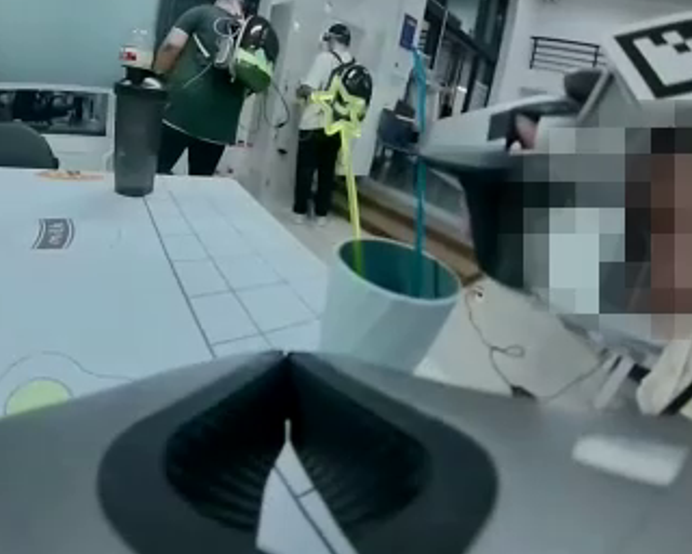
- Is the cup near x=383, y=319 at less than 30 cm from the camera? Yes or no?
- yes
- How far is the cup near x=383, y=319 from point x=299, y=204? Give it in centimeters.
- around 257.8 cm
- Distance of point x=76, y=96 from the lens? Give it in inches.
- around 74.2 in
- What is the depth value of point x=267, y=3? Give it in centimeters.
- around 229.9 cm
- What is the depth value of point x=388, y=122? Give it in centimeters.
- around 340.7 cm
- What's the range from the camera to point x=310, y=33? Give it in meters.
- around 2.281 m
